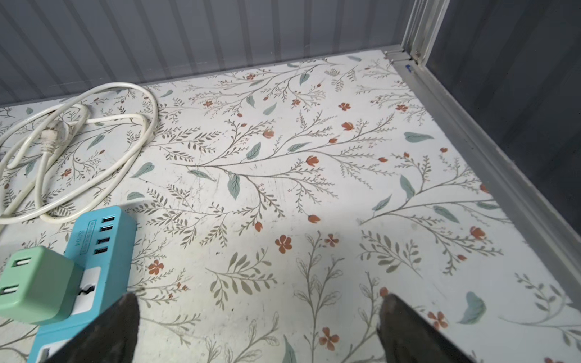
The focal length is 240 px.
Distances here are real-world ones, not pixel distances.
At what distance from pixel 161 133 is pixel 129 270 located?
0.647 feet

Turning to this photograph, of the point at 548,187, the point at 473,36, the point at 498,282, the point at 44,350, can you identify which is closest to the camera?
the point at 44,350

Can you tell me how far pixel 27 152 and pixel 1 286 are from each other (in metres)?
0.306

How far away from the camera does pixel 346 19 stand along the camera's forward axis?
17.21 inches

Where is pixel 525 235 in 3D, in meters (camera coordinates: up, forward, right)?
(-0.047, 0.263, 0.220)

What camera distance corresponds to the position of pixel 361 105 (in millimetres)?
367

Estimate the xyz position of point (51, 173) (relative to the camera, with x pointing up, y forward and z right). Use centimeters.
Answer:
(1.0, 30.8, -34.4)

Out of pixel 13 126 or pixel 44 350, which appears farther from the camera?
pixel 13 126

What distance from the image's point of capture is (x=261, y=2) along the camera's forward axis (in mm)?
393

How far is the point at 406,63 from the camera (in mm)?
442

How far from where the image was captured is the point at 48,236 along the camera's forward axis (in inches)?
9.97

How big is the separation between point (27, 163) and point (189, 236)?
0.313 meters

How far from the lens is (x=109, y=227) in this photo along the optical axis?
8.97 inches

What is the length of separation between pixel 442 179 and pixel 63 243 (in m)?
0.428

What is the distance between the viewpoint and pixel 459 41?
39.2cm

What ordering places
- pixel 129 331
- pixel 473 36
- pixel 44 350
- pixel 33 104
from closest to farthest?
1. pixel 129 331
2. pixel 44 350
3. pixel 473 36
4. pixel 33 104

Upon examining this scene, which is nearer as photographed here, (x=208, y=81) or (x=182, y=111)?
(x=182, y=111)

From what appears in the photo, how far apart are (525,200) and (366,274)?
198 mm

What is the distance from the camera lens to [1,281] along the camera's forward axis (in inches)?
5.94

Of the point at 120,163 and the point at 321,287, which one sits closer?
the point at 321,287

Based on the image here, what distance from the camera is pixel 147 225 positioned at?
260 mm

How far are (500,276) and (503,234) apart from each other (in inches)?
1.61

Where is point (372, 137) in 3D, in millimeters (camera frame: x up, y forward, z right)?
(53, 327, 103)
